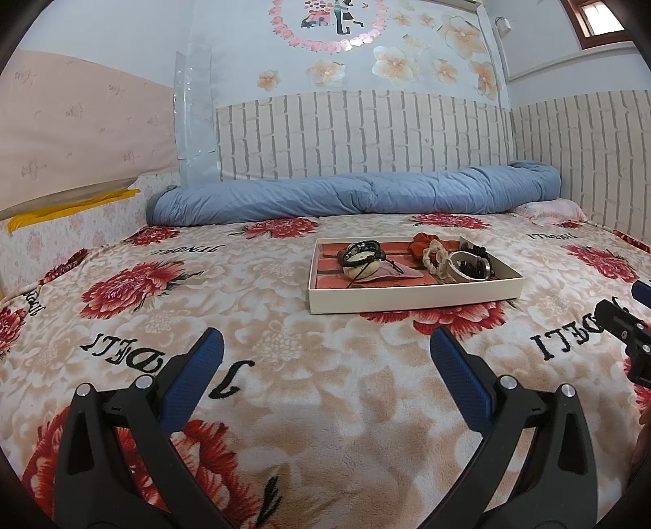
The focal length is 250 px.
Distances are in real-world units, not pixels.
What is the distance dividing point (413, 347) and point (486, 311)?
0.138 m

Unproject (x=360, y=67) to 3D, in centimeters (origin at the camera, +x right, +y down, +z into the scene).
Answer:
(19.3, -105.9, 108.8)

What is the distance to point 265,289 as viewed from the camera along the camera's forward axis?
1.263 ft

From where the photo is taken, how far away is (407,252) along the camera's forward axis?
519 millimetres

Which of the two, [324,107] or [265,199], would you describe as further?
[324,107]

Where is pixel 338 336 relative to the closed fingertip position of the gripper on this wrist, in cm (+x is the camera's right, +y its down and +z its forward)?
(1.5, 5.3, 14.4)

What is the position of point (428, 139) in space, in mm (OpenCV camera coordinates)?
(577, -672, 1215)

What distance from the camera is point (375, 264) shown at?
0.374 m

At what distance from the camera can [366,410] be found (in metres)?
0.174

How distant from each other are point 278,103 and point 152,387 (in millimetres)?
1442

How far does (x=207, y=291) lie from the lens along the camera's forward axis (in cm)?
38.6

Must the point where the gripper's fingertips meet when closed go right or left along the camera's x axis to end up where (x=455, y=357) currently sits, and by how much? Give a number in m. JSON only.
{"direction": "right", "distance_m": 0.048}

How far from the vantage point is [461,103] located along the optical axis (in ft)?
3.663

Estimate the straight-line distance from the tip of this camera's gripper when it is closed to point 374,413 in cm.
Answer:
10.5

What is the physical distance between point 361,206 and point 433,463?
87.7 centimetres

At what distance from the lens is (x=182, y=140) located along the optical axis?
1.188m

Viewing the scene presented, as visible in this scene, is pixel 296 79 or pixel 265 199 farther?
pixel 296 79

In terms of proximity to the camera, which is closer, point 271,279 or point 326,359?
point 326,359

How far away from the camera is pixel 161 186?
105.4cm

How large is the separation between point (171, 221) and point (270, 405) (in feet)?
3.426

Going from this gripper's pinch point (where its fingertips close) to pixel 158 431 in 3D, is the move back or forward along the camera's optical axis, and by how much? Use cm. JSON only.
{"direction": "back", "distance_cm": 8.8}

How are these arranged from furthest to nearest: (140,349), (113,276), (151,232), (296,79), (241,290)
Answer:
(296,79), (151,232), (113,276), (241,290), (140,349)

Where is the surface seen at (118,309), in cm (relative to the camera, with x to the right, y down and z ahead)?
(-35.8, 8.7, 31.8)

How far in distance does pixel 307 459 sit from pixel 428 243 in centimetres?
43.0

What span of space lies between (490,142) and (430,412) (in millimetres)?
1620

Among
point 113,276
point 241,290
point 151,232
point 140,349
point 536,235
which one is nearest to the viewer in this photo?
point 140,349

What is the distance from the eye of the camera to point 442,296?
302 millimetres
